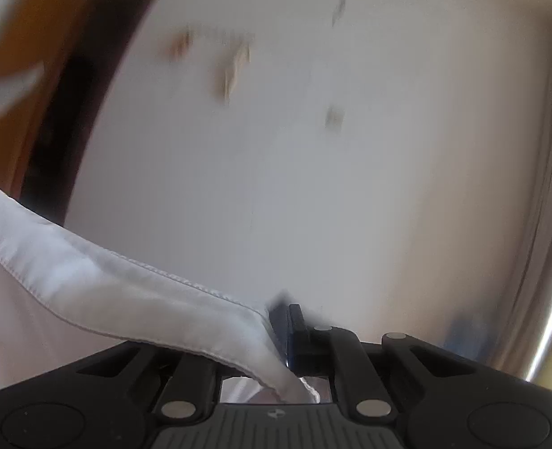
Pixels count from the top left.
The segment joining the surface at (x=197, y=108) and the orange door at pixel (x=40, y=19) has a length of 157cm.
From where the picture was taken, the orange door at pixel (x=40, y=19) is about 168cm away.
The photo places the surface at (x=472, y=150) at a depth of 155cm.
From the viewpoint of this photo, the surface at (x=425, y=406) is 5cm away.
